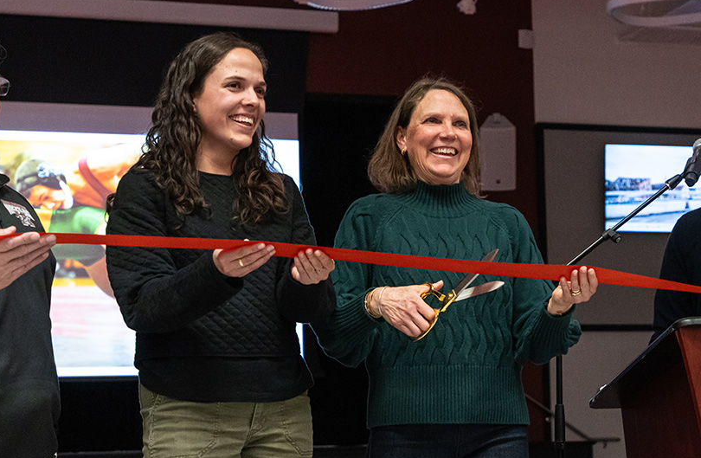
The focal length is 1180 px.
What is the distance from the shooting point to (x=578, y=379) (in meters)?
10.8

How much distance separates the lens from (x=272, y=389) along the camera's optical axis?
6.80ft

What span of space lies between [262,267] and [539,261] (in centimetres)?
58

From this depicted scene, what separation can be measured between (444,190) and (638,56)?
967cm

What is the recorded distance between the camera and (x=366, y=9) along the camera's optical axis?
10.3 m

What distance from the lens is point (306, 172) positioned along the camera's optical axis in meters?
10.2

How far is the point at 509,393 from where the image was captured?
2197 millimetres

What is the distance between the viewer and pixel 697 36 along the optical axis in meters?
11.3

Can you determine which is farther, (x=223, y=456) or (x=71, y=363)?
(x=71, y=363)

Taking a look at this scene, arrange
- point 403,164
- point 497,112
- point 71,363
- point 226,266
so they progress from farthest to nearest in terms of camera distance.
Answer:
1. point 497,112
2. point 71,363
3. point 403,164
4. point 226,266

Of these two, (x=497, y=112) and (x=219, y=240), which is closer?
(x=219, y=240)

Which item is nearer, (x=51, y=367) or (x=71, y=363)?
(x=51, y=367)

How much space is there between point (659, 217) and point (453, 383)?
9223 millimetres

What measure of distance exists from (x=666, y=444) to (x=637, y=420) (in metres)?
0.20

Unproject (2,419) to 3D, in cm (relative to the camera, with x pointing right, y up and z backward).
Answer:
(-54, -30, -190)

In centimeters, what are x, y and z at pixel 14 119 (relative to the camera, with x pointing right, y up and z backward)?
(-260, 84, -945)

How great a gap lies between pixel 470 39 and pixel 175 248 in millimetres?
9171

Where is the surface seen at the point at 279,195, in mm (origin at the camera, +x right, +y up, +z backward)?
(-133, 63, -2242)

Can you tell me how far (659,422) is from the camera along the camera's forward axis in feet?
7.72

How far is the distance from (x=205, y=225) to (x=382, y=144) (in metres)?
0.47

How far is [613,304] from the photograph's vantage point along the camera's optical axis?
11.0 m

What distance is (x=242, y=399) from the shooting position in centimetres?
204

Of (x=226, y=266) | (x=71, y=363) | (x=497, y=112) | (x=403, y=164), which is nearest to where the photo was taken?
(x=226, y=266)
